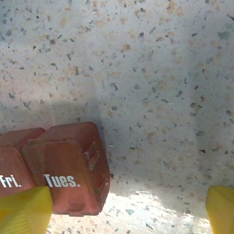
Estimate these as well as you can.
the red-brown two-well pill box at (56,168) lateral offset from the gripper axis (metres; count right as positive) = -0.03
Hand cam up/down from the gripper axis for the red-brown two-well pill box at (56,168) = up
